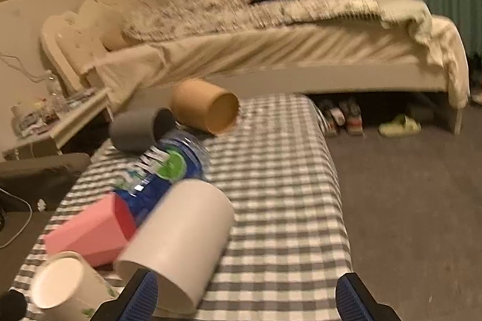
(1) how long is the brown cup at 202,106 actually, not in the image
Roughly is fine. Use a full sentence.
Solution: Based on the photo, the length of the brown cup at 202,106 is estimated at 4 in.
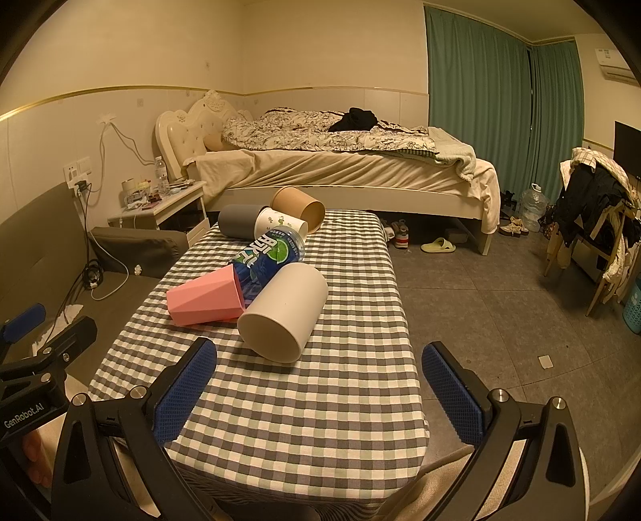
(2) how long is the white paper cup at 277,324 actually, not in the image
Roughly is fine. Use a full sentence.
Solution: Based on the photo, the length of the white paper cup at 277,324 is estimated at 4 in.
